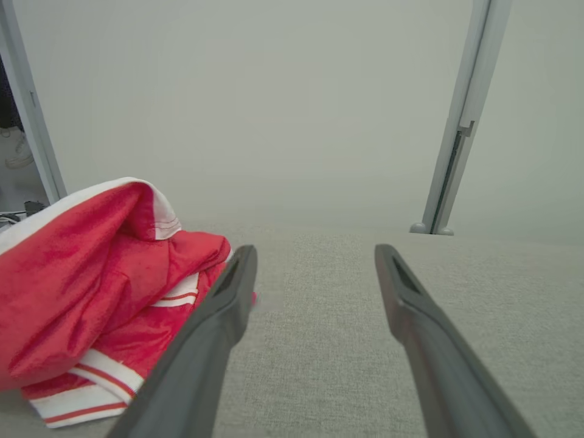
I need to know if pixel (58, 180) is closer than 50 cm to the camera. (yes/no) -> No
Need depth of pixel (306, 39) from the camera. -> It's about 62.6 cm away.
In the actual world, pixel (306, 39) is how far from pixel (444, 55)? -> Estimated: 28.7 cm.
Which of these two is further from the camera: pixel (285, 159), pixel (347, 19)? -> I think pixel (285, 159).
